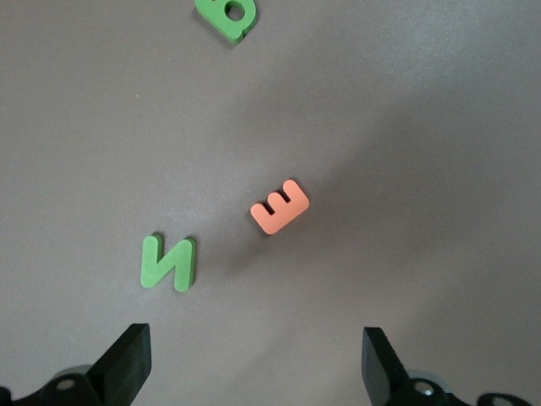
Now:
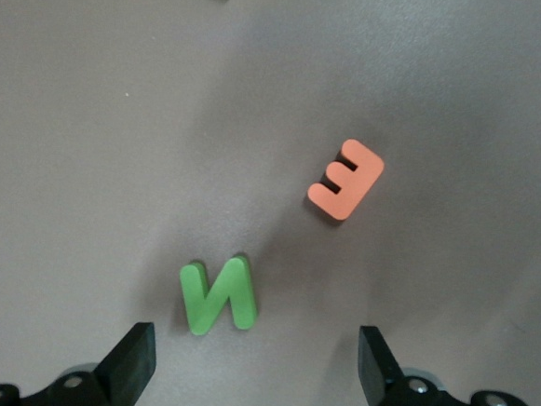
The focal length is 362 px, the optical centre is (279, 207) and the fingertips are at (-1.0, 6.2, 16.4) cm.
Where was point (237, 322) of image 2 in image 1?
[176, 285]
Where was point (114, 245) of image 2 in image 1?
[99, 205]
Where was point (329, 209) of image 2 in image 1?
[262, 224]
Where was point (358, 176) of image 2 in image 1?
[289, 207]
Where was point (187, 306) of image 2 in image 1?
[143, 264]
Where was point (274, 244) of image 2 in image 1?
[218, 237]
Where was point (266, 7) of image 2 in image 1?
[259, 63]
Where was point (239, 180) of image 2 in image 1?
[205, 184]
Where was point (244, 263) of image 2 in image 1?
[192, 245]
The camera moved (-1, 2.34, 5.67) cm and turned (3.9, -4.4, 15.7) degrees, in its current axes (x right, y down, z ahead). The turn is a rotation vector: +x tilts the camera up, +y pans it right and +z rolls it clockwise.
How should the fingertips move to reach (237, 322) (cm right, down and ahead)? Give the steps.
Match in image 1: (176, 285)
Lens distortion: small, but the shift is too small to rely on once the turn is undone
Depth by eye ≈ 15.9 cm
Right of the camera = (x - centre x) * depth / focal length = (237 - 279) * 15.9 / 362 = -1.8 cm
Down from the camera = (y - centre y) * depth / focal length = (322 - 207) * 15.9 / 362 = 5.1 cm
Offset = (right, down, depth) - fingertips = (-1.8, 5.1, 15.9) - (-1.0, 6.2, 16.4) = (-0.8, -1.1, -0.5) cm
Would closing now pinch that exact spot? maybe
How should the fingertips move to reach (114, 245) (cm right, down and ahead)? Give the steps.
Match in image 1: (99, 205)
Lens distortion: small
With the camera's turn undone = (99, 205) rotated by (-3.9, 4.4, -15.7) degrees = (140, 273)
Disparity in y = 273 - 245 = 28 px
Pixels from centre = 273 - 207 = 66 px
Depth = (focal length * move down - pixels from centre * move ahead) / disparity = (362 * 2.34 - 66 * 5.67) / 28 = (847.08 - 374.22) / 28 = 472.86 / 28 = 16.9 cm
Right of the camera = (x - centre x) * depth / focal length = (114 - 279) * 16.9 / 362 = -7.7 cm
Down from the camera = (y - centre y) * depth / focal length = (245 - 207) * 16.9 / 362 = 1.8 cm
Offset = (right, down, depth) - fingertips = (-7.7, 1.8, 16.9) - (-1.0, 6.2, 16.4) = (-6.7, -4.4, 0.5) cm
Would closing now pinch that exact spot? no
